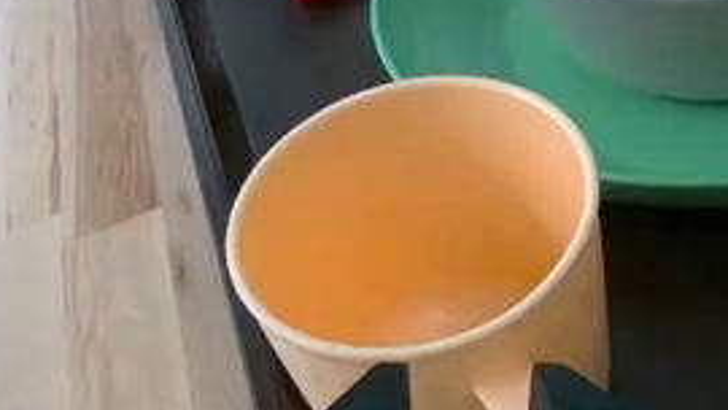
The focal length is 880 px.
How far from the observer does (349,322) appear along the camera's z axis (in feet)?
0.84

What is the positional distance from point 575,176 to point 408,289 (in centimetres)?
8.1

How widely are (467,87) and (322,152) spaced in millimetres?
41

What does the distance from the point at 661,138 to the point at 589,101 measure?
0.04m

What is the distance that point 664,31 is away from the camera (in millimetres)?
279

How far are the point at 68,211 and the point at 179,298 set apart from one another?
87 mm

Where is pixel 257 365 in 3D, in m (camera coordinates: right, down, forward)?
(-0.033, 0.051, 0.274)

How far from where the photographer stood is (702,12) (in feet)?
0.87

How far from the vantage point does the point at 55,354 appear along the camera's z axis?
331 mm

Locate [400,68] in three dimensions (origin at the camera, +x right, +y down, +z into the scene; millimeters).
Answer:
(14, -51, 332)

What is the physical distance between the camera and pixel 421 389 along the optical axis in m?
0.18

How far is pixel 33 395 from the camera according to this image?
1.049ft

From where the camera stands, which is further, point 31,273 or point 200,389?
point 31,273

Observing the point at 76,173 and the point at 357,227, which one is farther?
the point at 76,173

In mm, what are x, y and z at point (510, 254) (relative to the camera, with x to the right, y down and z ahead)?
(43, 15, 255)

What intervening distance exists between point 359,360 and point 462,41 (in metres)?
0.22

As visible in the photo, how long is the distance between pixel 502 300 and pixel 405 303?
0.099ft

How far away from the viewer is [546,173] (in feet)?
0.72

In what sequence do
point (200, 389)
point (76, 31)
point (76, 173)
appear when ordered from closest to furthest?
point (200, 389) < point (76, 173) < point (76, 31)

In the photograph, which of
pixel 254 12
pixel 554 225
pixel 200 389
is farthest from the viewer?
pixel 254 12

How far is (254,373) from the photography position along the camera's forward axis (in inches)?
10.69

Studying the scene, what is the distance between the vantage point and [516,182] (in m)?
0.23
